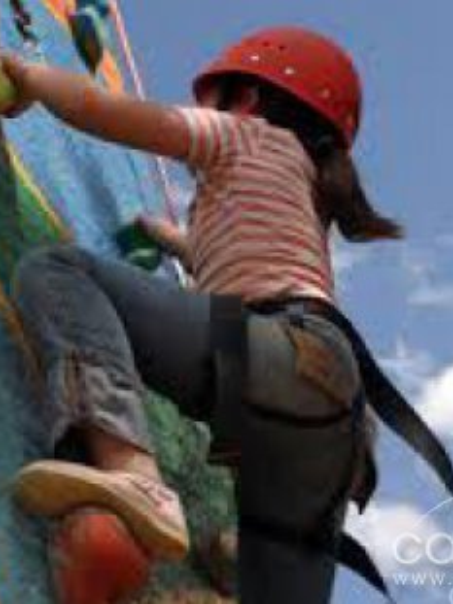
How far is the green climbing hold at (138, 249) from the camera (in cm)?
289.5
